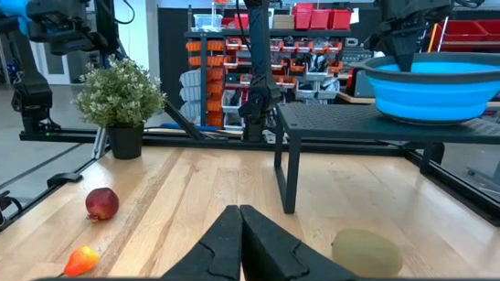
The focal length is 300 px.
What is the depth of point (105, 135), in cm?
68.9
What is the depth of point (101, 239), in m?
0.395
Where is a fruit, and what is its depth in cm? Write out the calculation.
Pixel: (102, 202)
Edges: (86, 207), (118, 201)
Size in the image = √((118 − 86)² + (207 − 201)²) = 33 px
Real size ≈ 4.5 cm
Depth = focal length × real size / size in the image = 300 × 4.5 / 33 = 40.9 cm
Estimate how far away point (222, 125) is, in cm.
258.3
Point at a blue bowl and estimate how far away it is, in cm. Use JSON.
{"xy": [440, 94], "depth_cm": 39.7}
